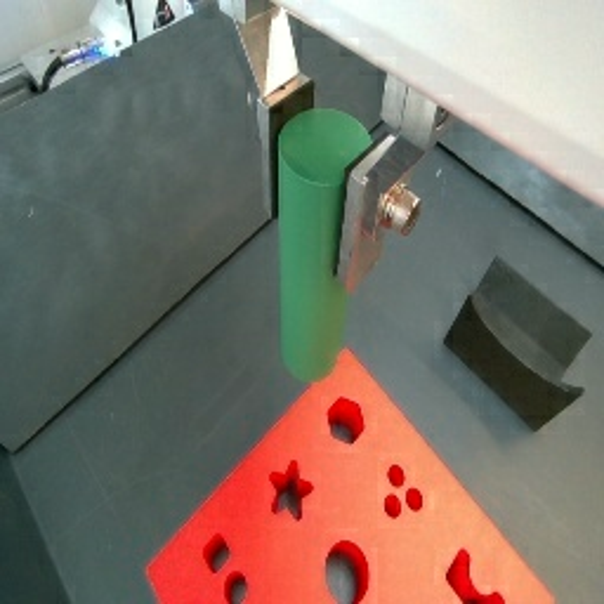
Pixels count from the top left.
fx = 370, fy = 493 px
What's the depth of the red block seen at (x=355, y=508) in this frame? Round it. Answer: 12 in
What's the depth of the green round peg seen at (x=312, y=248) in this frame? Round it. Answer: 5 in
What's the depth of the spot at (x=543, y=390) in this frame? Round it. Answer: 14 in
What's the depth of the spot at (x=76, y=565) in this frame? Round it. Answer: 13 in
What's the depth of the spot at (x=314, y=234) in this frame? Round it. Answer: 5 in
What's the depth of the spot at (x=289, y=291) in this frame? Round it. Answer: 6 in
